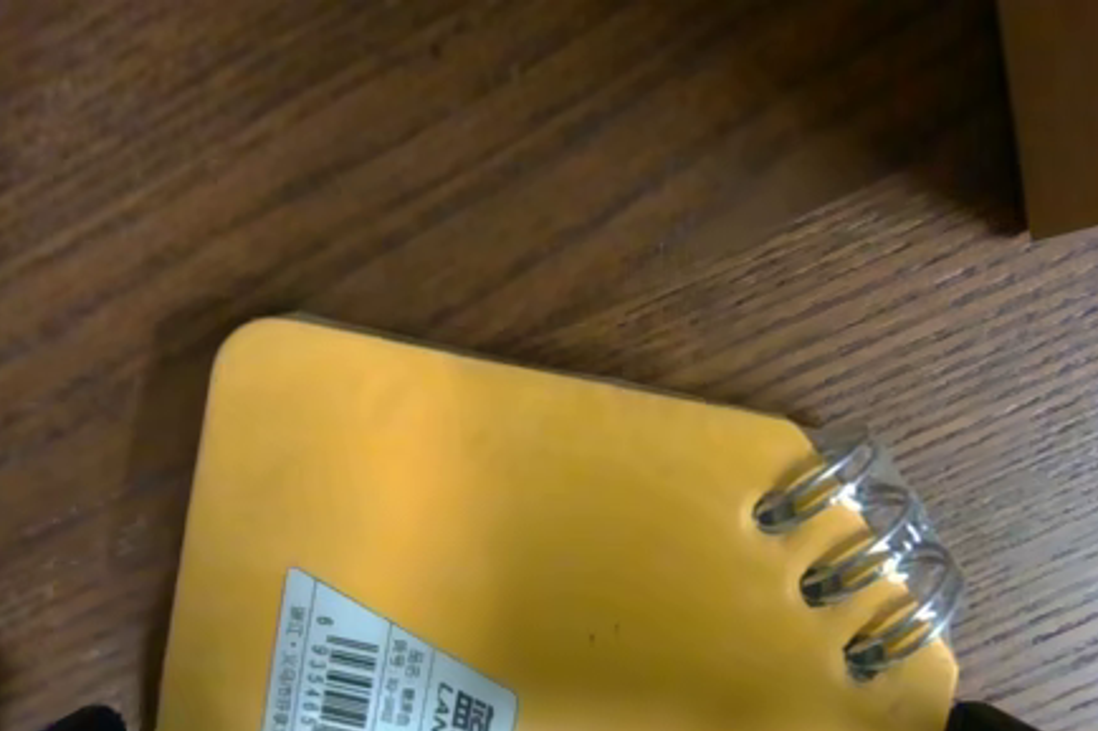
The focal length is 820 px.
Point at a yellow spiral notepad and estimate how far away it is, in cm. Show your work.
Location: (570, 583)
Edges: (172, 608), (951, 698)
Apparent size = √((951 - 172)² + (698 - 608)²) = 784 px
Real size ≈ 8.3 cm
Distance from the camera = focal length · real size / apparent size = 820 · 8.3 / 784 = 8.7 cm
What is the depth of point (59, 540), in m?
0.10
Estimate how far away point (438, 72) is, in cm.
9.1
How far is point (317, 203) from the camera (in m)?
0.09
